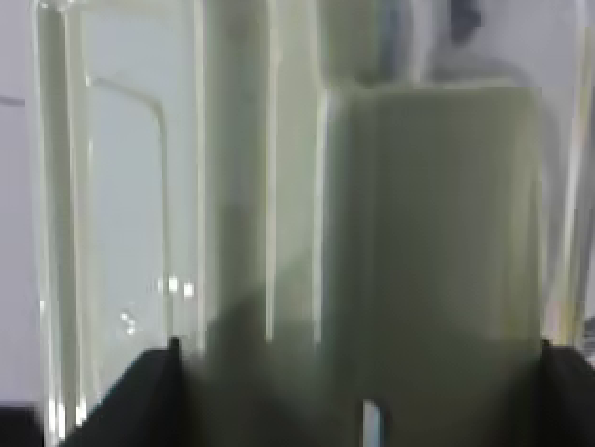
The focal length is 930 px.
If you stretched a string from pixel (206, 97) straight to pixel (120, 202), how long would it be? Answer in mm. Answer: ~31 mm
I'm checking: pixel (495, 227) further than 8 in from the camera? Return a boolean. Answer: false
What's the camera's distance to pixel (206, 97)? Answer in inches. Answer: I'd say 3.7 in.
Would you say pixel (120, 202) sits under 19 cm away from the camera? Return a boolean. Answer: true
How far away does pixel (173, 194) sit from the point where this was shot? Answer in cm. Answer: Approximately 10.3 cm.
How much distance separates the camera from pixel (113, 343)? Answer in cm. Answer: It's about 12.8 cm away.
